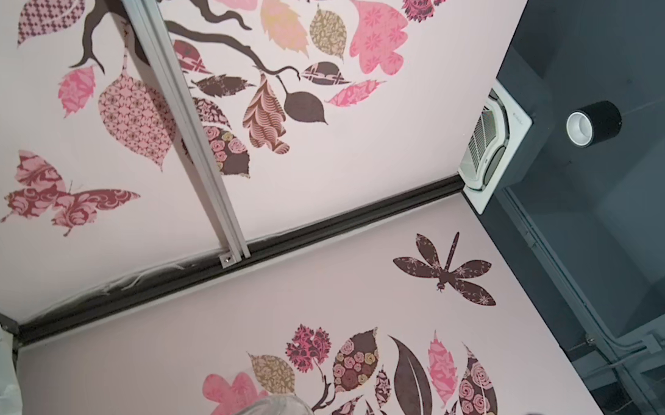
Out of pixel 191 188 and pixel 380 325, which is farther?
pixel 380 325

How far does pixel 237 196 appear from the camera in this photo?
750mm

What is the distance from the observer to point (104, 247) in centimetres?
73.5

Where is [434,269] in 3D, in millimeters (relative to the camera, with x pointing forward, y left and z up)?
(878, -216, -124)

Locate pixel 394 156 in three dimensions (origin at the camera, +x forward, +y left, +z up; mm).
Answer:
(828, -124, 97)

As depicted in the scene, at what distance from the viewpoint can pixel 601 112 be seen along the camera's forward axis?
6.357ft

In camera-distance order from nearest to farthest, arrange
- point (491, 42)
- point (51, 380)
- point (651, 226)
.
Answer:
point (491, 42), point (51, 380), point (651, 226)

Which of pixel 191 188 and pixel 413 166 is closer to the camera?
pixel 191 188

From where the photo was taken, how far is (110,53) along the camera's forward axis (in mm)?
470

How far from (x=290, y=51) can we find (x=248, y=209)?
0.327 metres

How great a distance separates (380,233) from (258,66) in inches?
19.24

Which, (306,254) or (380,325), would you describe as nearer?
(380,325)

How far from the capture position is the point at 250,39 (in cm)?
52.2

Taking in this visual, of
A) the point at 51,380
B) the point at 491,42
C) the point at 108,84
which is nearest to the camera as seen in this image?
the point at 108,84

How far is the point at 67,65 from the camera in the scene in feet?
1.519

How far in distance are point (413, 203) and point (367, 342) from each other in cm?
32.2

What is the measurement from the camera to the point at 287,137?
67.9 cm

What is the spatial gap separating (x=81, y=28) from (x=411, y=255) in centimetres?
70.0

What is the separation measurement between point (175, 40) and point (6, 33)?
0.169 m

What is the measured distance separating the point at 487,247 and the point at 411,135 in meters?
0.306

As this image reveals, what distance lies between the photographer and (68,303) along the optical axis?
82.1cm

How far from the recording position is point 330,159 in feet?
2.503

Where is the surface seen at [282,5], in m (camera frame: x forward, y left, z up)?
(0.500, 0.062, 0.233)
